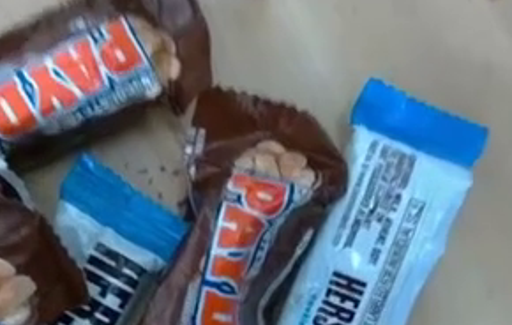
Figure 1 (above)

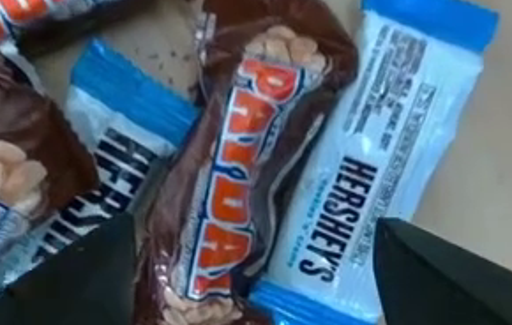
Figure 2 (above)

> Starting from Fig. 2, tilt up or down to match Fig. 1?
Up
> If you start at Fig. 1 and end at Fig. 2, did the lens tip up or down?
Down
